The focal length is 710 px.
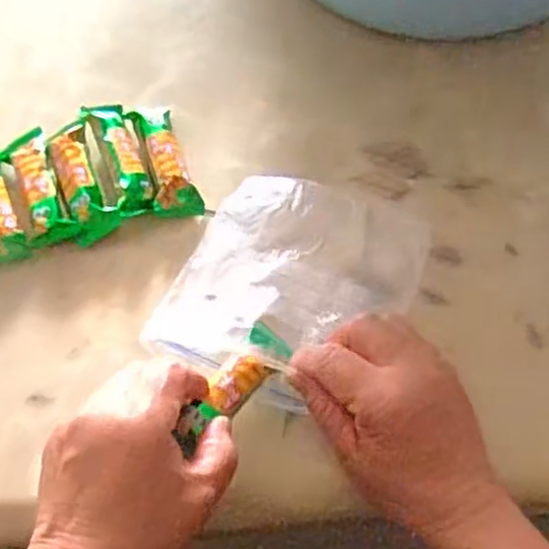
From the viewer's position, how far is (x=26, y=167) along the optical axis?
459 mm

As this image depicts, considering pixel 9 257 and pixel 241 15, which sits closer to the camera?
pixel 9 257

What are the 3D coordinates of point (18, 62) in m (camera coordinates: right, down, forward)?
(-0.189, -0.156, 0.531)

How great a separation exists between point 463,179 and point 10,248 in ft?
0.961

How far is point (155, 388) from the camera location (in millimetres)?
325

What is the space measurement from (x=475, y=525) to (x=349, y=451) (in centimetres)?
7.1

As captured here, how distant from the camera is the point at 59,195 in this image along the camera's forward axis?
45.3 cm

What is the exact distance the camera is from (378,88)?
1.706 ft

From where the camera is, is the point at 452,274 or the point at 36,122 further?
the point at 36,122

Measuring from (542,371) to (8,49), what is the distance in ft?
1.439

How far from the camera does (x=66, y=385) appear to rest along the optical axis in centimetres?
41.8

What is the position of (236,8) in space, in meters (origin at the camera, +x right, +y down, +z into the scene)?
(-0.029, -0.202, 0.546)

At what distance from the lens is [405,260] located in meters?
0.439

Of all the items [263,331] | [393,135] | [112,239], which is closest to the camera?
[263,331]

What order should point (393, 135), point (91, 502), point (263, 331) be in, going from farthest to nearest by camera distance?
point (393, 135)
point (263, 331)
point (91, 502)

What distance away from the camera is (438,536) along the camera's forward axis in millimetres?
345

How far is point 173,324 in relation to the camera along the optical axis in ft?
1.348

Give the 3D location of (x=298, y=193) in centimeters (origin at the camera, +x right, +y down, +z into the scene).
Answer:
(1.5, -5.1, 44.6)

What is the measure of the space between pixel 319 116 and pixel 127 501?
1.014 feet

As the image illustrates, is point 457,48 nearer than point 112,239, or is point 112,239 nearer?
point 112,239

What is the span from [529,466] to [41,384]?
11.46 inches

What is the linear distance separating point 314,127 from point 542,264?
0.597 ft

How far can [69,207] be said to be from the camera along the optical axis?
0.450 metres
